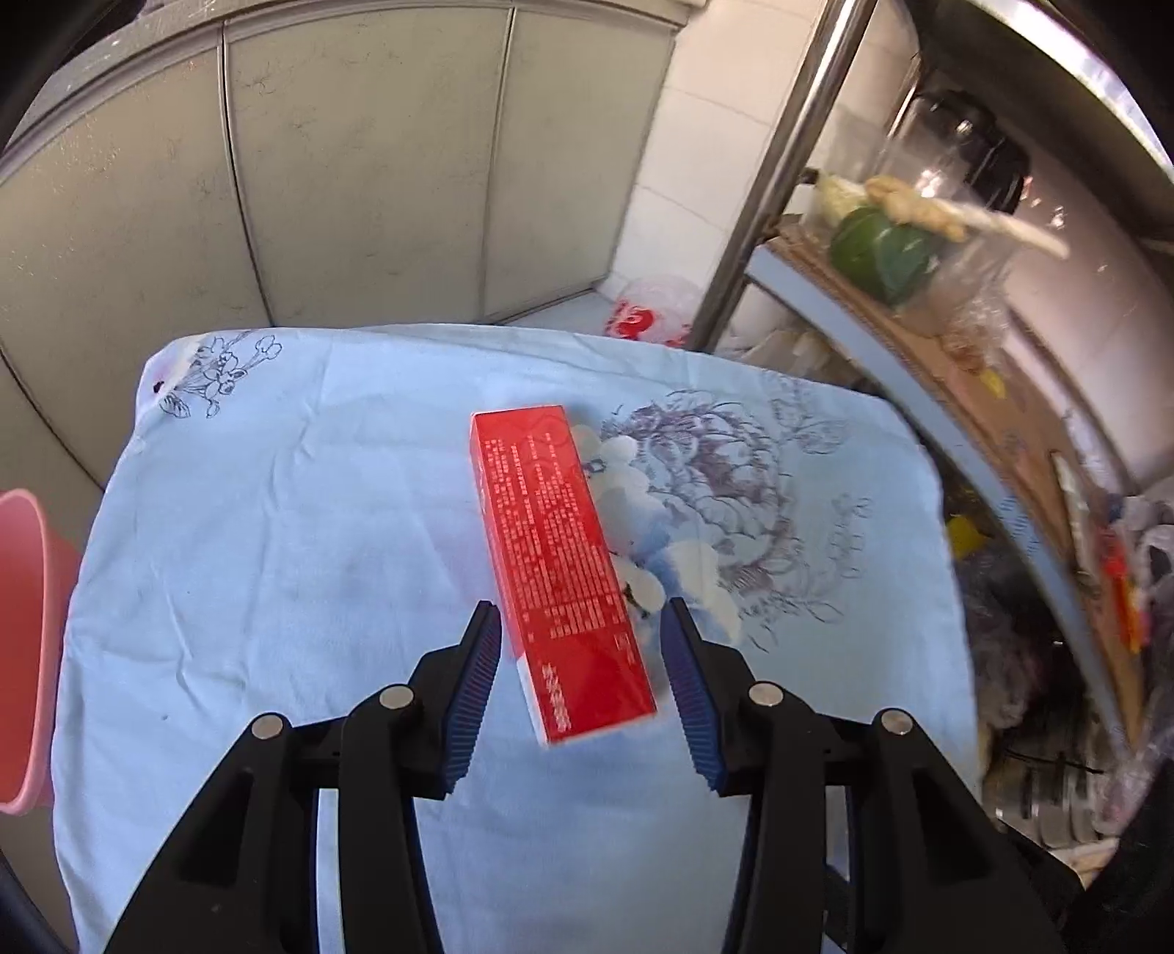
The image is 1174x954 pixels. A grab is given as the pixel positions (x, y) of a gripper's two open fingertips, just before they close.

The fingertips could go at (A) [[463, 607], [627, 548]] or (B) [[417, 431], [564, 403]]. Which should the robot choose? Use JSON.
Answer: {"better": "A", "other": "slips"}

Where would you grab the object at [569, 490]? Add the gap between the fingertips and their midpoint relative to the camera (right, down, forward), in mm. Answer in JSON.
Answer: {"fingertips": [[469, 582], [620, 554]], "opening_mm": 64, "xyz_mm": [-16, 29, 182]}

